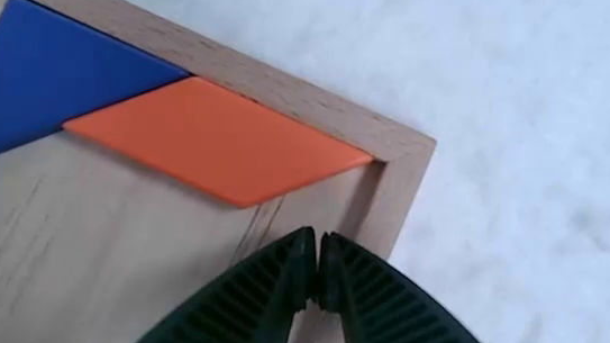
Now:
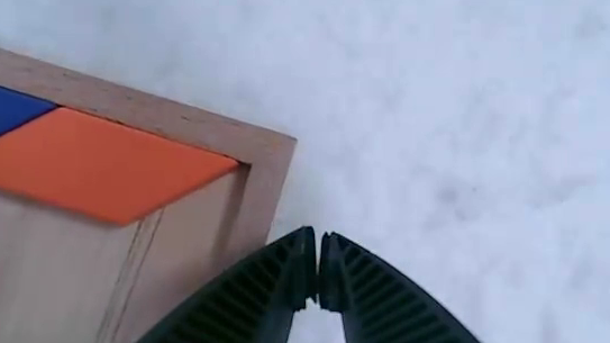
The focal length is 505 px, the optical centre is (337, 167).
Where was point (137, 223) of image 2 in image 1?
[255, 208]
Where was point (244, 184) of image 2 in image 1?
[376, 183]
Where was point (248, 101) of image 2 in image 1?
[384, 94]
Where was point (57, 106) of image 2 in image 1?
[190, 74]
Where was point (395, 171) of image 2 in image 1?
[533, 189]
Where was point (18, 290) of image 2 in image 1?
[123, 264]
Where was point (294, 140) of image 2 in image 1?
[434, 141]
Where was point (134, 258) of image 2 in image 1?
[248, 245]
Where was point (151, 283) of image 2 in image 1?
hidden
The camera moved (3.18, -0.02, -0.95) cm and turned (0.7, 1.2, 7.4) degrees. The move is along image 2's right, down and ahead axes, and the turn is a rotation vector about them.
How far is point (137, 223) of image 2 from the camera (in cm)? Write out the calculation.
Same point in image 1: (255, 208)
Lens distortion: small
With the camera's turn undone = (255, 208) rotated by (-0.7, -1.2, -7.4) degrees = (250, 225)
Disparity in x = 250 - 137 = 113 px
Pixels from centre = 250 - 337 = -87 px
Depth = (focal length * move right - pixels from centre * move ahead) / disparity = (505 * 3.18 - (-87) * (-0.95)) / 113 = (1605.9 - 82.65) / 113 = 1523.25 / 113 = 13.5 cm
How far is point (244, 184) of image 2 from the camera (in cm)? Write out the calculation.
Same point in image 1: (376, 183)
Lens distortion: small
With the camera's turn undone = (376, 183) rotated by (-0.7, -1.2, -7.4) degrees = (368, 185)
Disparity in x = 368 - 244 = 124 px
Pixels from centre = 368 - 337 = 31 px
Depth = (focal length * move right - pixels from centre * move ahead) / disparity = (505 * 3.18 - 31 * (-0.95)) / 124 = (1605.9 - (-29.45)) / 124 = 1635.35 / 124 = 13.2 cm
